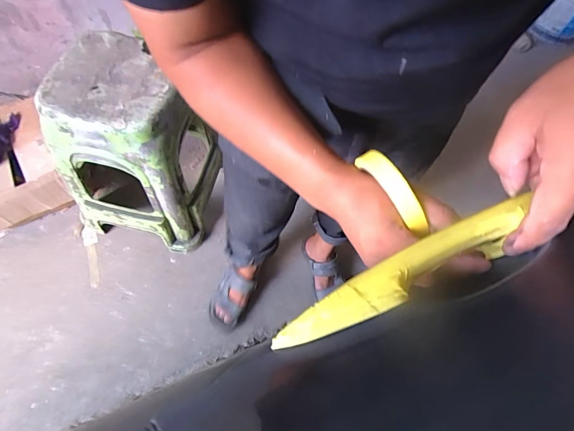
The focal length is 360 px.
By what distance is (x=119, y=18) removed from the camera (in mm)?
1051

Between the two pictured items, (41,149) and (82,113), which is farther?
(41,149)

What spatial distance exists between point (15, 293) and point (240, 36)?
1.12 meters

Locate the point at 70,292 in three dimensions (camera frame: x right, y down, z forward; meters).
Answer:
(-0.659, 0.233, 1.078)

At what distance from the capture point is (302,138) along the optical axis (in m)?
0.33

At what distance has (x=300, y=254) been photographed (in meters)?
1.16

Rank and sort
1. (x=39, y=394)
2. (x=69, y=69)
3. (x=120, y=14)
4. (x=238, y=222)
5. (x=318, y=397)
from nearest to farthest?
(x=318, y=397)
(x=238, y=222)
(x=69, y=69)
(x=39, y=394)
(x=120, y=14)

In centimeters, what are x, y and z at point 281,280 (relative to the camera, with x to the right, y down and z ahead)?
(-1.8, 20.2, 112.7)

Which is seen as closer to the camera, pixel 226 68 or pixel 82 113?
pixel 226 68

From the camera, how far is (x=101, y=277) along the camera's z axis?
1098mm

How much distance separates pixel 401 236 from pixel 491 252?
0.227ft

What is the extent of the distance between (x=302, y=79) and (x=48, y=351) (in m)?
1.07

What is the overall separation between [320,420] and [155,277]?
1048mm

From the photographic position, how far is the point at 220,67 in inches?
13.11

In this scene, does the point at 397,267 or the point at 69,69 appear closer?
the point at 397,267

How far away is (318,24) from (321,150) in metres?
0.10

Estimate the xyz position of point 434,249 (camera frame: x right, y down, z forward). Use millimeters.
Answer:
(94, 22, 237)

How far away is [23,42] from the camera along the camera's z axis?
39.80 inches

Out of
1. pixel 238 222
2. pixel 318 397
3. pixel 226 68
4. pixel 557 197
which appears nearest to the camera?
pixel 318 397

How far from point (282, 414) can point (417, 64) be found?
261 mm

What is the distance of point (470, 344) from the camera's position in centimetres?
18.3

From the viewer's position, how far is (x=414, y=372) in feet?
0.57

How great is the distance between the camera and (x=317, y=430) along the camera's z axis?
0.510ft
